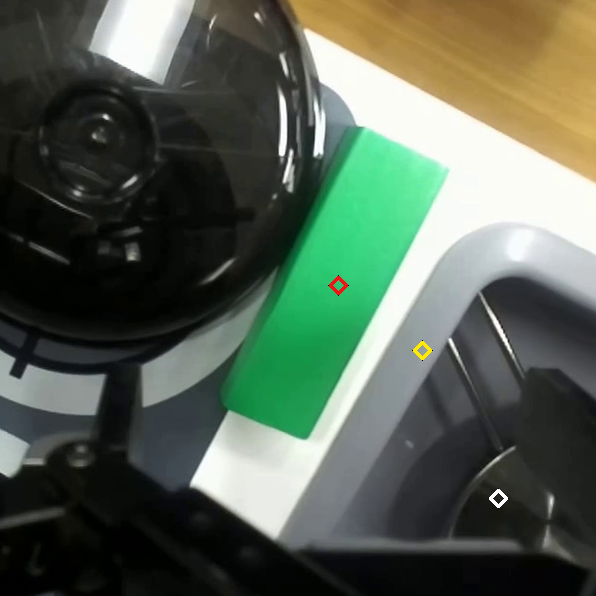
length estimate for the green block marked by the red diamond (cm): 8.9
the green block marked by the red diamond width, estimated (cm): 3.0
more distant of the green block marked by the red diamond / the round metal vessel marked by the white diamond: round metal vessel
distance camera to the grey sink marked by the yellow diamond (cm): 22.0
